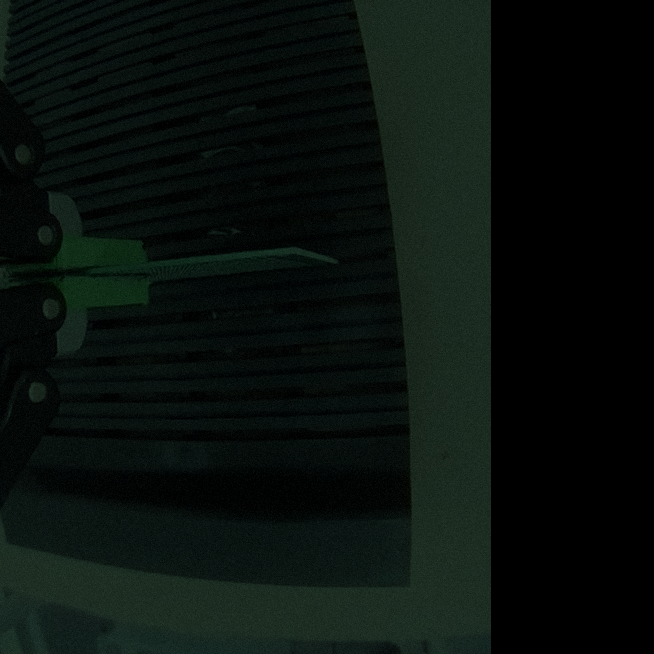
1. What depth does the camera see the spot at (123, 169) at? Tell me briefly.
Estimated at 20.2 centimetres.
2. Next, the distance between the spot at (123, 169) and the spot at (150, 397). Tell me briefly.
Around 9.6 centimetres.
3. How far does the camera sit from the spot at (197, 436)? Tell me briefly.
Around 19.6 centimetres.
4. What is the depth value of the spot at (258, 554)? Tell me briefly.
Looks like 16.7 centimetres.
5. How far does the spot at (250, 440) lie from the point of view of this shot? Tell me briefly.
About 18.7 centimetres.
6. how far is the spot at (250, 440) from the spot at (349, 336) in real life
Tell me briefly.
Somewhere around 5.3 centimetres.
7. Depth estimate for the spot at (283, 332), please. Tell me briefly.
Maybe 18.4 centimetres.
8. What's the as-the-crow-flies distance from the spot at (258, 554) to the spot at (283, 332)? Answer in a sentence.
The distance is about 8.1 centimetres.
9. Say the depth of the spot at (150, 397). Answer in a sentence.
The depth is 20.3 centimetres.
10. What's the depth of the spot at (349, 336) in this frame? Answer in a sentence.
The depth is 17.6 centimetres.
